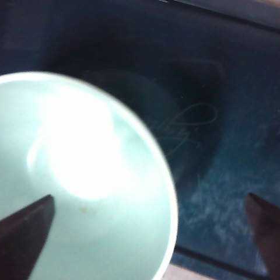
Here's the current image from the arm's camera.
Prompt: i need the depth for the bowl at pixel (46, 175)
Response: That's 0.18 meters.

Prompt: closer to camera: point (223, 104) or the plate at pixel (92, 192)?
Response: point (223, 104)

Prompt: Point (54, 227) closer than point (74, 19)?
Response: no

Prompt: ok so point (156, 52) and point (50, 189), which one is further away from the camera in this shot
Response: I think point (50, 189).

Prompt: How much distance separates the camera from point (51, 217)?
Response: Its depth is about 0.12 meters.

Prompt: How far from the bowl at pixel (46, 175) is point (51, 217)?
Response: Roughly 0.06 meters in a straight line.

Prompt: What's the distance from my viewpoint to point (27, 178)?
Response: Somewhere near 0.17 meters.

